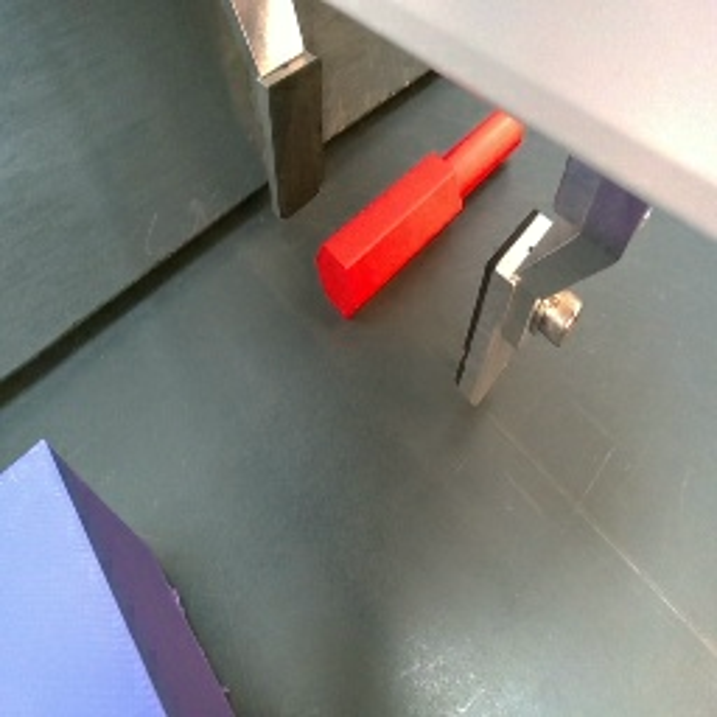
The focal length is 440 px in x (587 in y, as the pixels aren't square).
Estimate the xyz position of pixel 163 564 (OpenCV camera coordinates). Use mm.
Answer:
(-52, 43, 122)

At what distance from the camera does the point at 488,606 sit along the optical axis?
0.116 m

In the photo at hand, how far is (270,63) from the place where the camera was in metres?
0.147

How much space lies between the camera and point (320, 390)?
0.478ft

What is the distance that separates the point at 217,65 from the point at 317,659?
0.515ft

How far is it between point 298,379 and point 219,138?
7.8cm

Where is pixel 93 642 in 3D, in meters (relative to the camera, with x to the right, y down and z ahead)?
(-0.038, 0.031, 0.064)

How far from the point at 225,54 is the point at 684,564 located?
0.196 m

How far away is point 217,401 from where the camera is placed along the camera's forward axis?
0.475 ft

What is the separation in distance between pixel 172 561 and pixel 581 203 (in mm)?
124

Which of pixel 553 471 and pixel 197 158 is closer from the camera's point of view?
pixel 553 471

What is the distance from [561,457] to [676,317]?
0.066 meters

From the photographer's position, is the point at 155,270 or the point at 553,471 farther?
the point at 155,270

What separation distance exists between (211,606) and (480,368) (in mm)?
91

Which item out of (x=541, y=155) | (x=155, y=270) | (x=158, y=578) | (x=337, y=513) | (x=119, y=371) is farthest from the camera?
(x=541, y=155)

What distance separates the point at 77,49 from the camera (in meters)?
0.144

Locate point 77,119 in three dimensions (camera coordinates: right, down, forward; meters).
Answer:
(-0.091, -0.061, 0.145)

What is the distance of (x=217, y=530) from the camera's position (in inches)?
4.96

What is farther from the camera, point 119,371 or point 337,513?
point 119,371

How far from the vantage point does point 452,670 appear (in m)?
0.109

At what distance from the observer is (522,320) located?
0.114 meters

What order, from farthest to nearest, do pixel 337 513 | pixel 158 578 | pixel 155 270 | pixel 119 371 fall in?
1. pixel 155 270
2. pixel 119 371
3. pixel 337 513
4. pixel 158 578

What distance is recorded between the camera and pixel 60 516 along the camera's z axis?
0.236 feet
